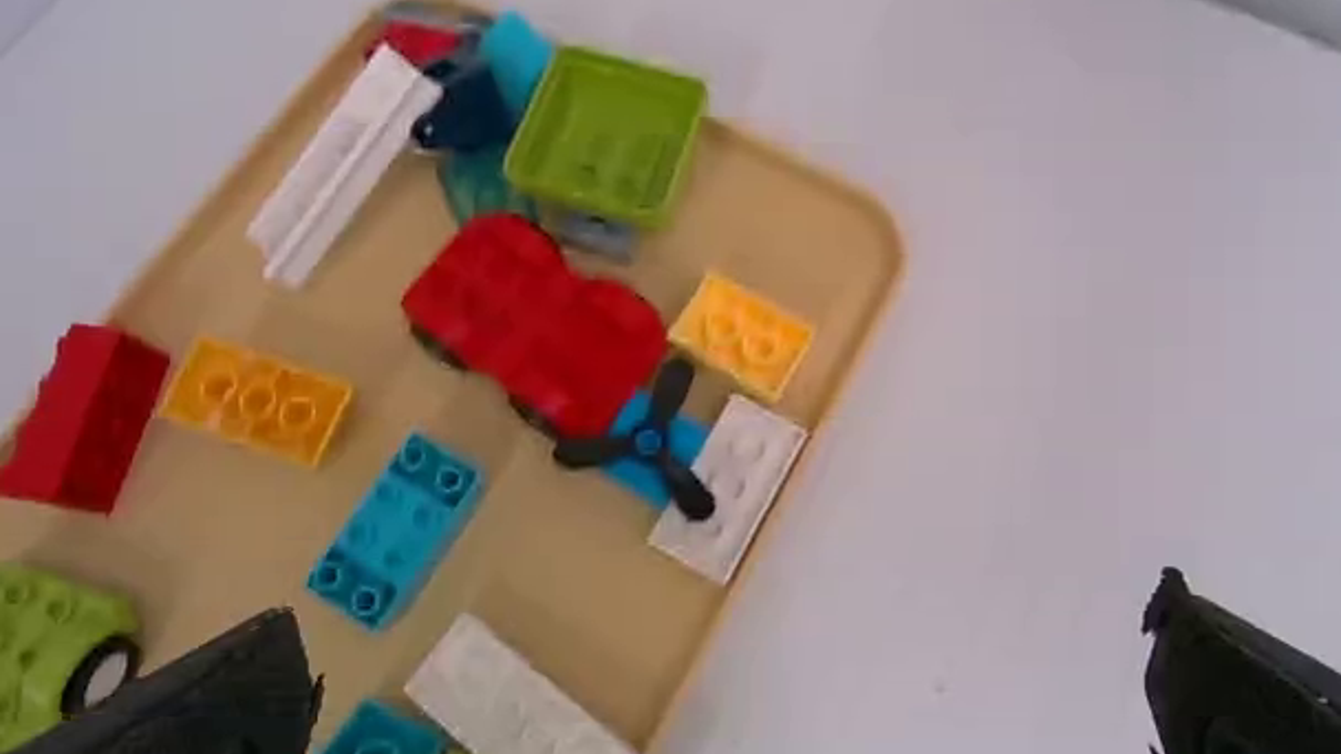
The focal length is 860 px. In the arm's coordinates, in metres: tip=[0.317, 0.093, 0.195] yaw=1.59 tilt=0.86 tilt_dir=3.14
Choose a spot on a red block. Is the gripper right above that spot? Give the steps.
Red block: pixel (84, 419)
Spot straight below the gripper: (714, 687)
Gap right in the image ≈ -0.223 m
Gap up in the image ≈ 0.088 m
Image right, in the arm's axes = (cos(yaw), sin(yaw)) = (cos(1.59), sin(1.59)) = (-0.019, 1.000)
Image up, in the arm's axes = (-sin(yaw), cos(yaw)) = (-1.000, -0.019)
Move = gap right × image right + gap up × image up = -0.223 × (-0.019, 1.000) + 0.088 × (-1.000, -0.019) = (-0.084, -0.225) m
Target = tip + move = (0.317, 0.093) + (-0.084, -0.225) = (0.233, -0.132) m
Distance to move = √((-0.084)² + (-0.225)²) = 0.240 m
Lined up (within 0.02 m)? 0.240 ≥ 0.02, so no
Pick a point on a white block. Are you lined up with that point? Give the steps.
White block: pixel (731, 488)
Spot straight below the gripper: (714, 687)
Gap right in the image ≈ 0.006 m
Gap up in the image ≈ 0.068 m
Image right, in the arm's axes = (cos(yaw), sin(yaw)) = (cos(1.59), sin(1.59)) = (-0.019, 1.000)
Image up, in the arm's axes = (-sin(yaw), cos(yaw)) = (-1.000, -0.019)
Move = gap right × image right + gap up × image up = 0.006 × (-0.019, 1.000) + 0.068 × (-1.000, -0.019) = (-0.068, 0.005) m
Target = tip + move = (0.317, 0.093) + (-0.068, 0.005) = (0.249, 0.098) m
Distance to move = √((-0.068)² + 0.005²) = 0.068 m
Lined up (within 0.02 m)? 0.068 ≥ 0.02, so no
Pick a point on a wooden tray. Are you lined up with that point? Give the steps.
Wooden tray: pixel (828, 219)
Spot straight below the gripper: (714, 687)
Gap right in the image ≈ 0.050 m
Gap up in the image ≈ 0.184 m
Image right, in the arm's axes = (cos(yaw), sin(yaw)) = (cos(1.59), sin(1.59)) = (-0.019, 1.000)
Image up, in the arm's axes = (-sin(yaw), cos(yaw)) = (-1.000, -0.019)
Move = gap right × image right + gap up × image up = 0.050 × (-0.019, 1.000) + 0.184 × (-1.000, -0.019) = (-0.185, 0.047) m
Target = tip + move = (0.317, 0.093) + (-0.185, 0.047) = (0.132, 0.140) m
Distance to move = √((-0.185)² + 0.047²) = 0.191 m
Lined up (within 0.02 m)? 0.191 ≥ 0.02, so no
